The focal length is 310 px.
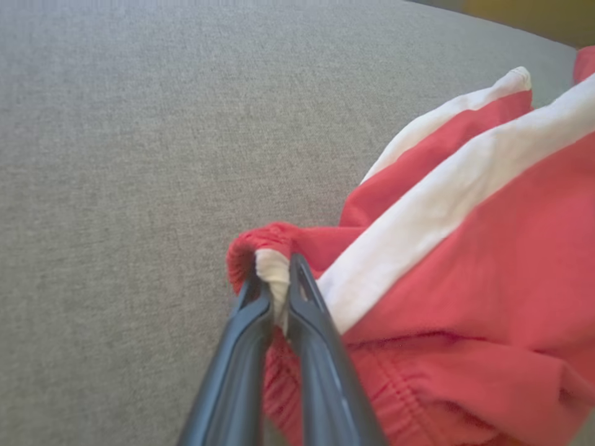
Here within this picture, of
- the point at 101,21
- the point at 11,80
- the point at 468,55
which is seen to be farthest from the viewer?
the point at 468,55

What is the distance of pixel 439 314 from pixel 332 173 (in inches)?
3.14

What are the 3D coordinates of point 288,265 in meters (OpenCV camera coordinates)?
(-0.003, 0.013, 0.096)

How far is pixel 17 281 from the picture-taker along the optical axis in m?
0.096

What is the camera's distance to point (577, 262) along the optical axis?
129 mm

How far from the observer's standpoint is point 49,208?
10.7cm

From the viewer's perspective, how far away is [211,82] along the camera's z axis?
15.3 cm

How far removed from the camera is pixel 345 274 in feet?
0.348

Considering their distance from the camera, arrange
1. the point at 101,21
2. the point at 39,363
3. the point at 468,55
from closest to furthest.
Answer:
1. the point at 39,363
2. the point at 101,21
3. the point at 468,55

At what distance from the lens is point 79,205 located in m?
0.111

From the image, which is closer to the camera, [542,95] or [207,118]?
[207,118]

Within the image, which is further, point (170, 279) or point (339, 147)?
point (339, 147)

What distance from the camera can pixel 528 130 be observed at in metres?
0.146

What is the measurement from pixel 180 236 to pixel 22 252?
0.178ft

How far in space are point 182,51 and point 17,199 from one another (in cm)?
10.7

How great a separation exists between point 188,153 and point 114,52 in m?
0.069

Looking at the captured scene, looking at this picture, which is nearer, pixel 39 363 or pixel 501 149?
pixel 39 363

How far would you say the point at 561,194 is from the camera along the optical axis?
14.6 cm

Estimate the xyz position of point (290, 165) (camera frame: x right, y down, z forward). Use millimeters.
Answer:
(-3, -28, 148)

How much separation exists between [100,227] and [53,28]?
11.3 cm

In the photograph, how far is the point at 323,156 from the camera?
0.514 ft

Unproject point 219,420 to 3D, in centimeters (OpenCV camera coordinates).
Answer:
(-1.4, 3.5, 5.3)

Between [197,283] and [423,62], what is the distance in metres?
0.219
